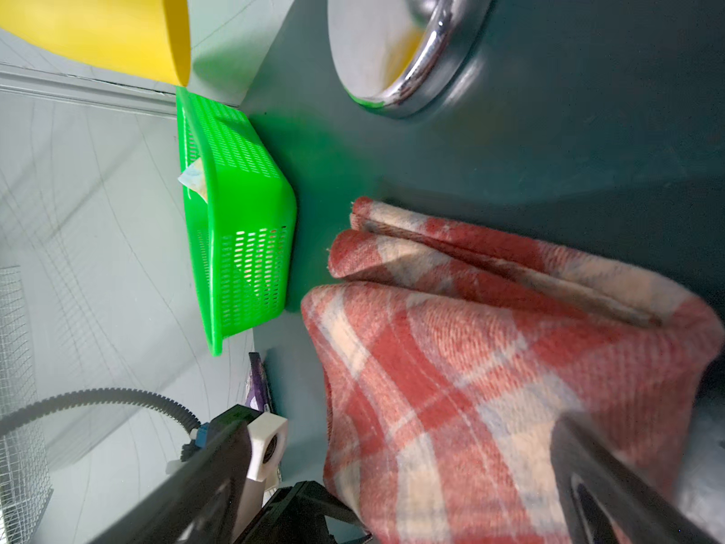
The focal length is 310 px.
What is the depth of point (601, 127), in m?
0.12
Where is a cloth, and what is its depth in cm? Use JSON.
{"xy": [479, 329], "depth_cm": 11.2}
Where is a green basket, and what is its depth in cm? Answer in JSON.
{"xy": [240, 229], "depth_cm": 33.3}
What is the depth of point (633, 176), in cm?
10.9
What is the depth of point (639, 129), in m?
0.11
